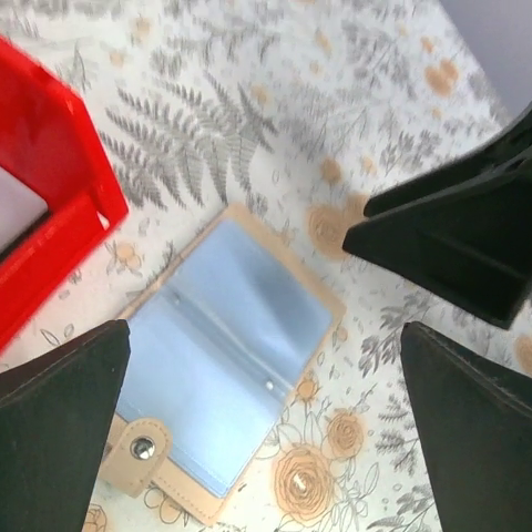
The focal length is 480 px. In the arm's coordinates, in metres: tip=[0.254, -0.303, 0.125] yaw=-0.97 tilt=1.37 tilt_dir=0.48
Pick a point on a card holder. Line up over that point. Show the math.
Card holder: at (236, 315)
Spot straight below the gripper: (154, 397)
Offset right in the picture ~ 0.045 m
Offset up in the picture ~ 0.054 m
Picture right, in the arm's axes = (cos(yaw), sin(yaw)) = (cos(-0.97), sin(-0.97)) = (0.565, -0.825)
Picture up, in the arm's axes = (-sin(yaw), cos(yaw)) = (0.825, 0.565)
Move = offset right * picture right + offset up * picture up = 0.045 * (0.565, -0.825) + 0.054 * (0.825, 0.565) = (0.070, -0.007) m
Goal = tip + move = (0.254, -0.303) + (0.070, -0.007) = (0.324, -0.310) m
Length of the move = sqrt(0.070**2 + (-0.007)**2) = 0.070 m
Already lined up (within 0.02 m)? 0.070 >= 0.02, so no
